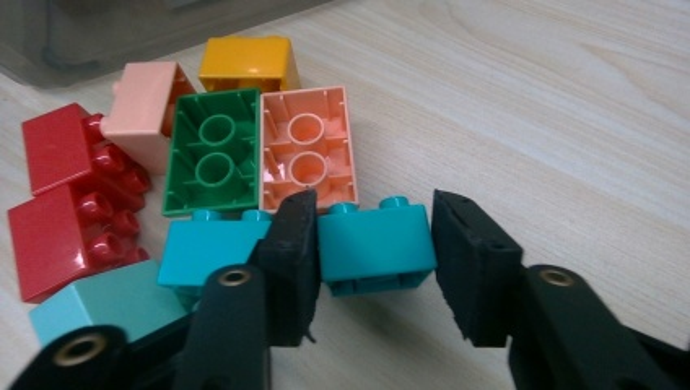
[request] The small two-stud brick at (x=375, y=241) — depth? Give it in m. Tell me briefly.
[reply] Somewhere near 0.086m.
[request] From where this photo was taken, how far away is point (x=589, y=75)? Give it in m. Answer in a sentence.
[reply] It's roughly 0.157m from the lens.
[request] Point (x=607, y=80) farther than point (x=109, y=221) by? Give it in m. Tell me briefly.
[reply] 0.038m behind.
